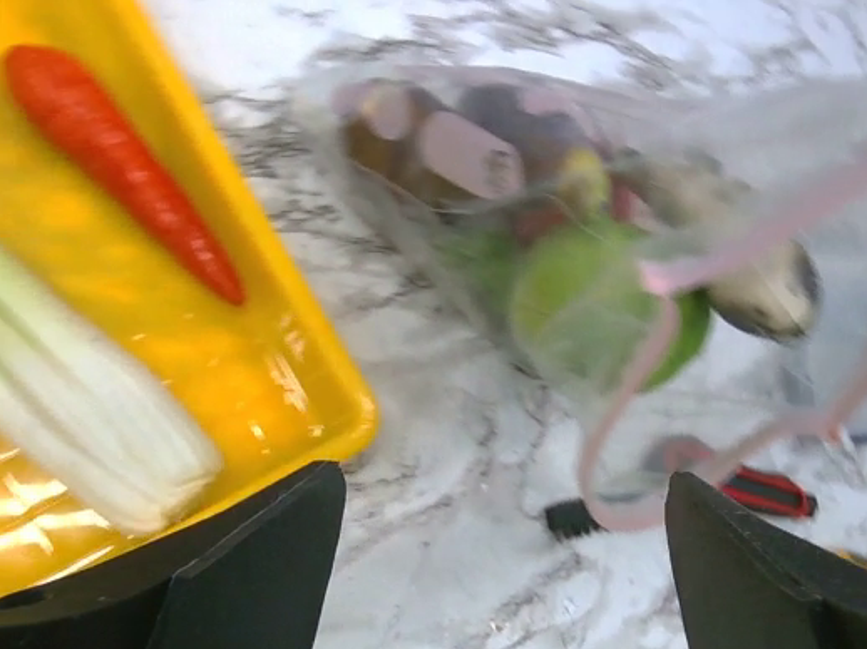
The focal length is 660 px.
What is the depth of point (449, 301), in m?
0.409
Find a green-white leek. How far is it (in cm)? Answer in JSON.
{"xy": [84, 410], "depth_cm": 27.8}
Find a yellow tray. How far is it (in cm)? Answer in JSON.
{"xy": [263, 373], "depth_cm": 35.2}
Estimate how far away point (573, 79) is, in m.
0.495
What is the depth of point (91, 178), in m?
0.326
